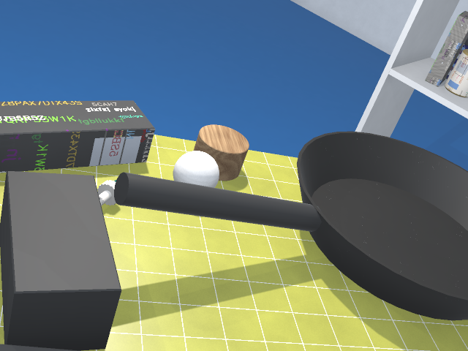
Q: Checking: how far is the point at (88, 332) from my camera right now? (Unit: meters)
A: 0.359
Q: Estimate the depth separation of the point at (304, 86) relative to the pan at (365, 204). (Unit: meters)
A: 2.446
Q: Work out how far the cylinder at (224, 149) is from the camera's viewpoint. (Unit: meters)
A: 0.552
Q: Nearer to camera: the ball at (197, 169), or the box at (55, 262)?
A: box
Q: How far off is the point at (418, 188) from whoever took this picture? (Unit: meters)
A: 0.649
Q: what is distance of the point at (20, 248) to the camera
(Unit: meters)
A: 0.349
